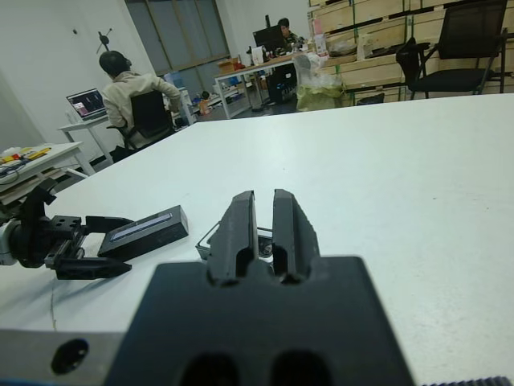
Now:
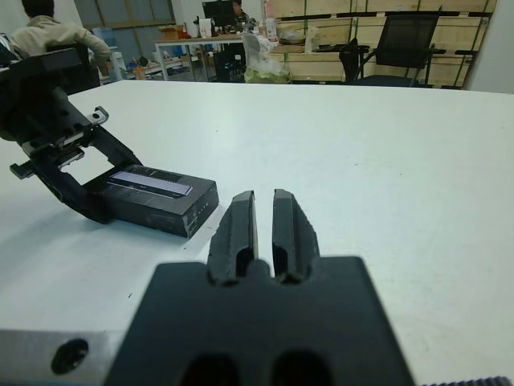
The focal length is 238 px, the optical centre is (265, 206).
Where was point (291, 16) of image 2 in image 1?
[339, 28]
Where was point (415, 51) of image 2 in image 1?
[485, 39]
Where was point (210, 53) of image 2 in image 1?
[263, 77]
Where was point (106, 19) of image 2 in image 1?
[173, 64]
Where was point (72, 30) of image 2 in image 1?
[149, 80]
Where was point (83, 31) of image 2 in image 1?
[157, 80]
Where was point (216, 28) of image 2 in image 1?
[267, 53]
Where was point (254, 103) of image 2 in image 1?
[315, 134]
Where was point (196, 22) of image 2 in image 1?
[249, 52]
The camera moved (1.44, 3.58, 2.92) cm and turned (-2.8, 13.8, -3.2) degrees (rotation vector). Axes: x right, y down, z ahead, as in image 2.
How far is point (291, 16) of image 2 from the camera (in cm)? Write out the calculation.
Match in image 1: (339, 28)
Lens distortion: small
Without the rotation = (339, 28) rotated by (2.8, -13.8, 3.2) degrees = (291, 22)
Shift in y = 22 - 16 = 6 px, too small to triangulate
Estimated depth ~ 243.4 cm
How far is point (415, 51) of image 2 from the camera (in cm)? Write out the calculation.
Match in image 1: (485, 39)
Lens distortion: too large to triangulate
Estimated depth ~ 182.5 cm
